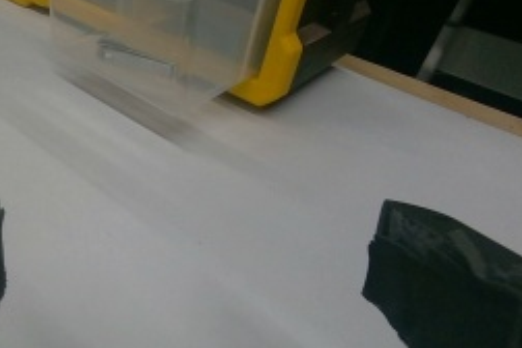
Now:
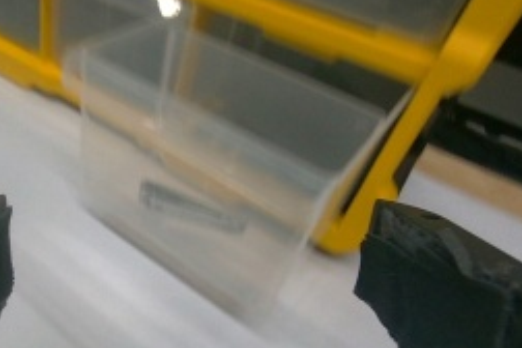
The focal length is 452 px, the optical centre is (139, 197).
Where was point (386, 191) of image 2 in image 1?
[290, 43]
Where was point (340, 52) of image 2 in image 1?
out of view
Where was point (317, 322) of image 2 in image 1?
[235, 146]
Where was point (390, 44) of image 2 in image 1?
out of view
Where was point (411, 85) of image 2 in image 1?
out of view
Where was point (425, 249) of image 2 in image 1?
on the gripper
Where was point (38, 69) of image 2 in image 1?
out of view
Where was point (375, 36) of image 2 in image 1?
out of view
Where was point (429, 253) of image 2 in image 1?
on the gripper
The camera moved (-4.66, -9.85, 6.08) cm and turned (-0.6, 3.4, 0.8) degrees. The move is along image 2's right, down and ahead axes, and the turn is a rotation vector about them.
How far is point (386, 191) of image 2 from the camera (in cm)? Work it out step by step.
Same point in image 1: (290, 43)
Lens distortion: small
Without the rotation = (290, 43) rotated by (0.6, -3.4, -0.8) degrees = (259, 39)
Parallax in y = 39 - 191 = -152 px
Pixels from centre = 39 - 197 = -158 px
Depth = (focal length · move down - pixels from centre · move ahead) / parallax = (452 · (-9.85) - (-158) · 6.08) / (-152) = (-4452.2 - (-960.64)) / (-152) = -3491.56 / (-152) = 23.0 cm
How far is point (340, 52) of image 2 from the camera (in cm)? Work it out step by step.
Same point in image 1: out of view, so can't triangulate
Depth ≈ 20.8 cm
